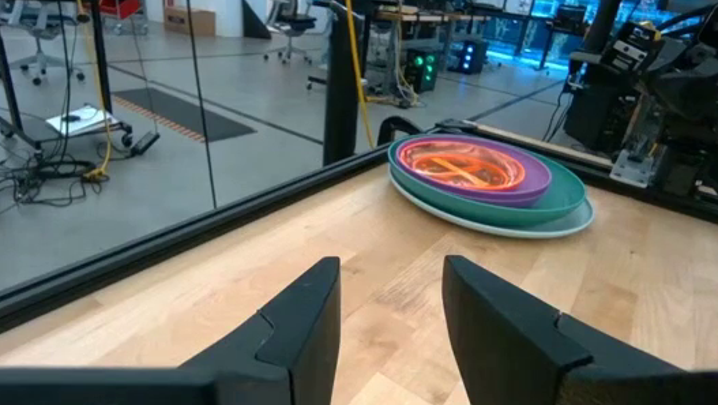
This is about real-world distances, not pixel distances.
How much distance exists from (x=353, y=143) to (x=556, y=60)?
4.223m

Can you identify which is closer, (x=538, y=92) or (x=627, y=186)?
(x=627, y=186)

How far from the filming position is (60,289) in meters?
0.324

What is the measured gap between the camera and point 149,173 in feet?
8.539

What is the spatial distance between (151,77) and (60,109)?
5.184 ft

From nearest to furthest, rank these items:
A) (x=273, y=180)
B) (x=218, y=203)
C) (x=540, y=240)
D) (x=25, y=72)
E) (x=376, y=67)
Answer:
(x=540, y=240) → (x=218, y=203) → (x=273, y=180) → (x=25, y=72) → (x=376, y=67)

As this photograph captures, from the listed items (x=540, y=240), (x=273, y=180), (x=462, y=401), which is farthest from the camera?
(x=273, y=180)

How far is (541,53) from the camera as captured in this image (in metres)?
5.208

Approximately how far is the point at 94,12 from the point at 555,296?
3064mm

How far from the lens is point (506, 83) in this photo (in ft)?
17.526

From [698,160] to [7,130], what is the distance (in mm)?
3449

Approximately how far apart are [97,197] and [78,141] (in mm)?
823

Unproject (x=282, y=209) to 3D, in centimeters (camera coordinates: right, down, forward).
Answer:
(-8.6, 0.8, 49.8)

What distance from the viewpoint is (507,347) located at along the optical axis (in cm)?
7.2

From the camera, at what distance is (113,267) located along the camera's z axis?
35.3 centimetres

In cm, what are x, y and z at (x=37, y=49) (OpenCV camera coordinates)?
(-297.0, -141.0, 396.6)

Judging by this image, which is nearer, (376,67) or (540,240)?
(540,240)

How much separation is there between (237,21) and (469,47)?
10.910ft

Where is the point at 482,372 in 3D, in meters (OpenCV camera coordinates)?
(0.023, 0.032, 0.082)

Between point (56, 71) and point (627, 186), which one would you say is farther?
point (56, 71)

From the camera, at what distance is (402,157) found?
568 mm

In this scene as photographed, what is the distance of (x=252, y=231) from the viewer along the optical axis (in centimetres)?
44.8

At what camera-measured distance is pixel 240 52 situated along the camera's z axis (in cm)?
599.9
